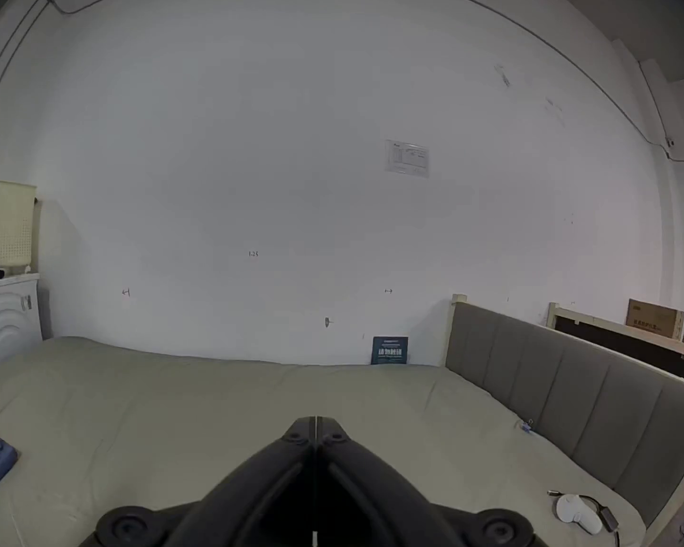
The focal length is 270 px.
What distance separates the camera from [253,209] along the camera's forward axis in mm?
1095

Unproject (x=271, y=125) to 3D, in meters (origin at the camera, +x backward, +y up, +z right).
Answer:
(-1.087, 0.678, -0.302)

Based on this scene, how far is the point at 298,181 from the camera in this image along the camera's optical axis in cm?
112.4

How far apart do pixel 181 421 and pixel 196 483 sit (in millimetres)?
238

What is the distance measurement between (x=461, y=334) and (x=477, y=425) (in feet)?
1.668

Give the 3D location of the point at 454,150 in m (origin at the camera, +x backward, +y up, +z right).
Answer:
(-1.244, 0.641, 0.587)

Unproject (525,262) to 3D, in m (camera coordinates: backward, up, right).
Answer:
(-1.353, 0.088, 1.068)

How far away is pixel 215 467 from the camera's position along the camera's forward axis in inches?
16.43

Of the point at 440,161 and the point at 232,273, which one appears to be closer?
the point at 232,273

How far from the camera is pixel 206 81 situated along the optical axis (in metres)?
1.004

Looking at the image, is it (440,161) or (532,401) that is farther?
(440,161)

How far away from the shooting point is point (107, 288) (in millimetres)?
976

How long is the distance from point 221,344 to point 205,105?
1130 mm

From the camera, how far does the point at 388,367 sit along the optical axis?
1.118 meters

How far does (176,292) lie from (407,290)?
1054 millimetres

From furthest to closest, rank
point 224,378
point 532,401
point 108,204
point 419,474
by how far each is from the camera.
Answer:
point 108,204
point 224,378
point 532,401
point 419,474

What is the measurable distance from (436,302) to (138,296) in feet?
4.660

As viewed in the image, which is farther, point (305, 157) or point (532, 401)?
point (305, 157)

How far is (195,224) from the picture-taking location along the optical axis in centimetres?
104.9

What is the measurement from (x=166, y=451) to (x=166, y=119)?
4.446 feet

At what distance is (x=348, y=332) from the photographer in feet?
3.918

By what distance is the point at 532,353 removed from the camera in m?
0.665

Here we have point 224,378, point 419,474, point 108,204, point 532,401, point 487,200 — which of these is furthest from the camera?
point 487,200
